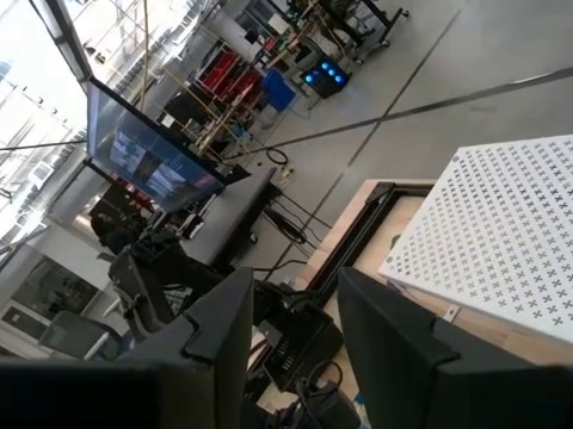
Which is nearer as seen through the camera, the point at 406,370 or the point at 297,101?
the point at 406,370

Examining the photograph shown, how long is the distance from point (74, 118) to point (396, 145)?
3.878m

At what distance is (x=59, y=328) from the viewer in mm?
3135

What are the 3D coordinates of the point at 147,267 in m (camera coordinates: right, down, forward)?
(-0.179, 0.068, 0.489)

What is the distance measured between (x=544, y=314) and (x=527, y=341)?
17.2 centimetres

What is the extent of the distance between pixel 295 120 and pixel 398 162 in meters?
3.111

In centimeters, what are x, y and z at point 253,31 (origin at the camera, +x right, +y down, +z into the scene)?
(-48.1, -264.3, 559.7)

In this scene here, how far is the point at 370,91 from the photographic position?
429.4cm

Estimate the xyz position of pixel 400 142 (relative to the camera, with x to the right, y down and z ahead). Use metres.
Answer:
(0.880, -0.562, 3.099)

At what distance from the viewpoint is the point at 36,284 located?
171.94 inches

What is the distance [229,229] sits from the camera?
1.209 metres

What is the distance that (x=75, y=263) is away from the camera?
15.109 ft

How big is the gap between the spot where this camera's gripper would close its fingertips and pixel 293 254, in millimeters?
2950

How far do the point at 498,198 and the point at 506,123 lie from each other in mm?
2164

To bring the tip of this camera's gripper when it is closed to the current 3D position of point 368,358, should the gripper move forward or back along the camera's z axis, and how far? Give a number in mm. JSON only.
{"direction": "back", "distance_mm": 25}

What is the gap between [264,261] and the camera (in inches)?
133.22

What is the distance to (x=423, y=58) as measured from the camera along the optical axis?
3.796 metres

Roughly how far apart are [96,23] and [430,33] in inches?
150.98

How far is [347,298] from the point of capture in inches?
3.80

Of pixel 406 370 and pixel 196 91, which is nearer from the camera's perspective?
pixel 406 370

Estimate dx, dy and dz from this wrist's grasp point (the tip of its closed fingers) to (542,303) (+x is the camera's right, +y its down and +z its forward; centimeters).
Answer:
(21.0, 5.5, 22.9)

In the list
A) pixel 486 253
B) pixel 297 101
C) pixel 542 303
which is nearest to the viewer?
pixel 542 303

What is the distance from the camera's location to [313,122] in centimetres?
519.4

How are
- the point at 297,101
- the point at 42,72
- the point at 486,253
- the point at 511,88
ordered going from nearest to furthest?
the point at 486,253 → the point at 511,88 → the point at 42,72 → the point at 297,101

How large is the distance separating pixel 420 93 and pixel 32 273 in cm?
457.1

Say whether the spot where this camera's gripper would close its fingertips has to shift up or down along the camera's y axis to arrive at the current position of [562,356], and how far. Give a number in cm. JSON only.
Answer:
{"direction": "down", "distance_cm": 13.4}

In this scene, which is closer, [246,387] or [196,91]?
[246,387]
